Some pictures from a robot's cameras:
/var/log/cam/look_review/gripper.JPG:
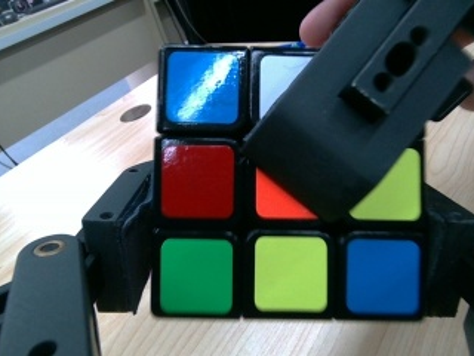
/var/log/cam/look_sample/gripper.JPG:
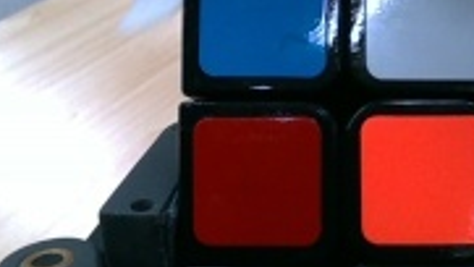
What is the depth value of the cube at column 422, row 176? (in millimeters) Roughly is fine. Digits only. 70
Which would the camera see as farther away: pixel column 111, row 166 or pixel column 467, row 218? pixel column 111, row 166
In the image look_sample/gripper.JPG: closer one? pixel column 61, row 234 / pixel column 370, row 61 pixel column 370, row 61
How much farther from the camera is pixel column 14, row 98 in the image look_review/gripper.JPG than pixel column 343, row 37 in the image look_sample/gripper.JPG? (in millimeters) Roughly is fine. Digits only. 1270
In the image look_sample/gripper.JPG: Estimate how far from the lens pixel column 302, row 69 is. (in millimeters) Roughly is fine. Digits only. 74
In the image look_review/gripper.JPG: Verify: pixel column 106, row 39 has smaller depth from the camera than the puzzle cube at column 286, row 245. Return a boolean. False
